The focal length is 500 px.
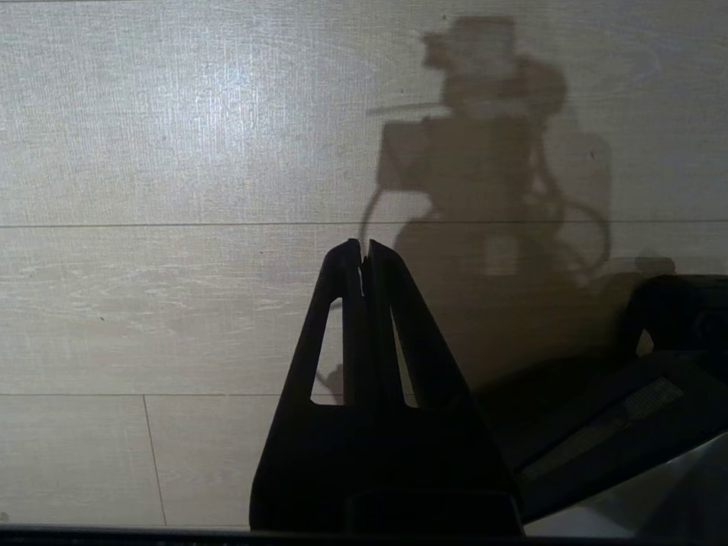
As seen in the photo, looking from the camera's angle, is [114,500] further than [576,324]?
Yes

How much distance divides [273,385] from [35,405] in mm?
277

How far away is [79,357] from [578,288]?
531 mm

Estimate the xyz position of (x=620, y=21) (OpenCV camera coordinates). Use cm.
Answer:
(21.5, -21.2, 43.8)

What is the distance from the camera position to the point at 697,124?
474 millimetres

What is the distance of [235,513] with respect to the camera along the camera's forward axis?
599 mm

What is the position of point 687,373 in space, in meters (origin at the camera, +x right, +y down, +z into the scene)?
(0.207, 0.065, 0.336)

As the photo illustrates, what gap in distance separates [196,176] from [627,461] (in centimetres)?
40.2

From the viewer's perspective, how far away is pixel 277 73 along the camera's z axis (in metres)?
0.429

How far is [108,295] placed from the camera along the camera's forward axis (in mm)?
488

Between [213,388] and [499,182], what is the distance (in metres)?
0.365

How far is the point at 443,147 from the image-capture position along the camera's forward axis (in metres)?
0.464

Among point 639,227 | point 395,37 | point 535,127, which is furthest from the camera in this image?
point 639,227

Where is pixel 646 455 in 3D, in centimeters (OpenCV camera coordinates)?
(16.6, 10.8, 30.6)

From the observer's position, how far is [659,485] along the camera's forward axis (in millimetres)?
302

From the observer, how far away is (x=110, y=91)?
421mm

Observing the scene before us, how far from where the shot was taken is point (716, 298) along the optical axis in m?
0.452

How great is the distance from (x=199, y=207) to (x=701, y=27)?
46.4cm

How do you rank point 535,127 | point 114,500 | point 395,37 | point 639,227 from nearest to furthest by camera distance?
point 395,37 < point 535,127 < point 639,227 < point 114,500

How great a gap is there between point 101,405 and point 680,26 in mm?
671

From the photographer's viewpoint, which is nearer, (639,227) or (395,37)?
(395,37)

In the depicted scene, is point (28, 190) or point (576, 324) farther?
point (576, 324)

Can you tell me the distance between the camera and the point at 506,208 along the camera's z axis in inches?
19.23
